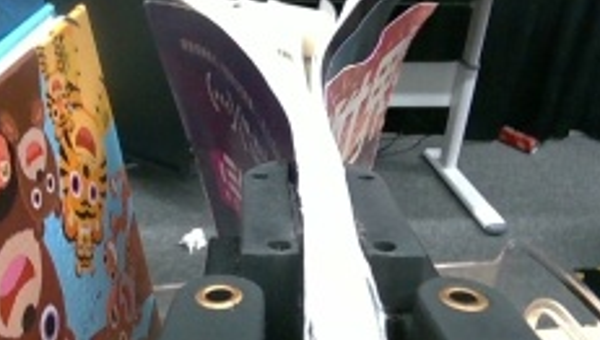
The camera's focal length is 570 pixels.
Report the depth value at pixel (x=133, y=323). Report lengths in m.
0.23 m

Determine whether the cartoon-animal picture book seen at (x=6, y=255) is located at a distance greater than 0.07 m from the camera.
Yes

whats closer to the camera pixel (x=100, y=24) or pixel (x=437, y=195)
Pixel (x=100, y=24)

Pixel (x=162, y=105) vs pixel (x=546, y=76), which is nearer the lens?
Pixel (x=162, y=105)

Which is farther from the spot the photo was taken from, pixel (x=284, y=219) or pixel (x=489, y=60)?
Pixel (x=489, y=60)

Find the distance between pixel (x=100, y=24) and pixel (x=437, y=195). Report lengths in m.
1.15 m

